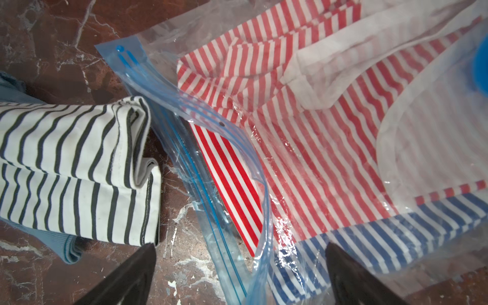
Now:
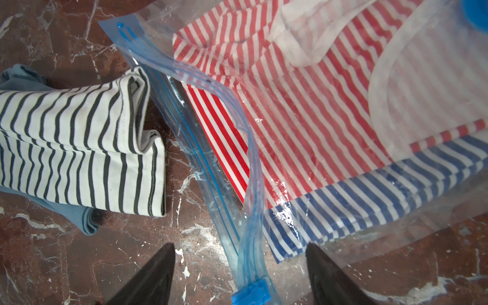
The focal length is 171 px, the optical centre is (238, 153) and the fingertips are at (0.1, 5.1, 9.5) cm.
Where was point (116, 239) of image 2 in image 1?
[102, 267]
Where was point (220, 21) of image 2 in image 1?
[229, 52]
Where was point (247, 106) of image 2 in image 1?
[255, 144]
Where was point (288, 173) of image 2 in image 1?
[293, 215]
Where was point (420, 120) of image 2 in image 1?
[425, 175]
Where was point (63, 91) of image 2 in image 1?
[48, 109]
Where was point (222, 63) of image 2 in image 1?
[230, 98]
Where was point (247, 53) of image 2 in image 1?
[257, 91]
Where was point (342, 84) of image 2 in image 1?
[351, 130]
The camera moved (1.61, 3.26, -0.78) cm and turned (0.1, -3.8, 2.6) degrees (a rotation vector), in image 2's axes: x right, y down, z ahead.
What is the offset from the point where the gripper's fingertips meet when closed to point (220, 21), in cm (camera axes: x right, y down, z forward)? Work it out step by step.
In image 1: (229, 52)
Lens distortion: small, but non-square pixels can throw off triangulation
Depth ≈ 16.6 cm
Right of the camera ≈ -1.8 cm
Down from the camera ≈ -11.9 cm
From the fingertips = (right, down, depth) − fingertips = (-1.8, -11.9, 16.6) − (0.1, 5.1, 9.5) = (-1.9, -17.0, 7.1) cm
If I closed now, would that point be between the fingertips? no
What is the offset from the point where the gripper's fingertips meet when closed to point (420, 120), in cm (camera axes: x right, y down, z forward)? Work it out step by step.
In image 1: (425, 175)
Lens distortion: small, but non-square pixels can throw off triangulation
Depth ≈ 13.0 cm
Right of the camera ≈ 13.8 cm
Down from the camera ≈ -2.3 cm
From the fingertips = (right, down, depth) − fingertips = (13.8, -2.3, 13.0) − (0.1, 5.1, 9.5) = (13.7, -7.4, 3.5) cm
If I closed now, would that point be between the fingertips? no
